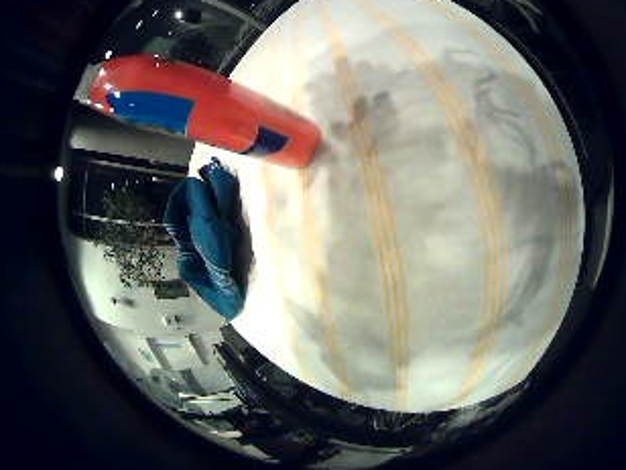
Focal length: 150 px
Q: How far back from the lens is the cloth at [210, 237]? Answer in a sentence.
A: Along the camera's viewing axis, the cloth at [210, 237] is 18cm out.
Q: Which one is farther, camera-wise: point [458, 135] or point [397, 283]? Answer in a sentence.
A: Of point [458, 135] and point [397, 283], the one farther from the camera is point [397, 283].
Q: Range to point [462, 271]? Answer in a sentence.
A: Relative to the camera, point [462, 271] sits at a depth of 7cm.
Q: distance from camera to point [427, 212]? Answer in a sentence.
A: The depth at point [427, 212] is 8cm.
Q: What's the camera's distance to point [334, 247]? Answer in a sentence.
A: Point [334, 247] lies at roughly 12cm from the camera.
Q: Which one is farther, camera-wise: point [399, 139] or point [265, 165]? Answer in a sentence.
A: Between point [399, 139] and point [265, 165], the one lying at greater depth is point [265, 165].
